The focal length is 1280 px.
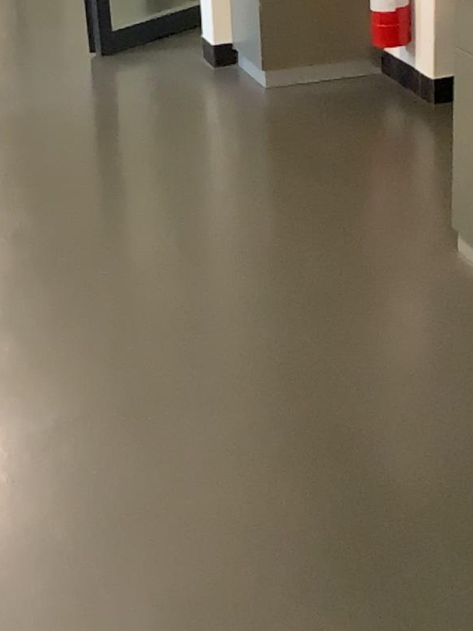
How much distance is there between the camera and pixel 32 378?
302cm

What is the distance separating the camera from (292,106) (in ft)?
15.5

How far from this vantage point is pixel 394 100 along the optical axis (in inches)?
187

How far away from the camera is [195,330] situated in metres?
3.20

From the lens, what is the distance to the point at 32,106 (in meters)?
4.87

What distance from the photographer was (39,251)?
144 inches

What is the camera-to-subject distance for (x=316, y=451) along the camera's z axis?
270 cm

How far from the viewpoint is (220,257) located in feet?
11.7

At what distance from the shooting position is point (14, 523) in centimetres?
253
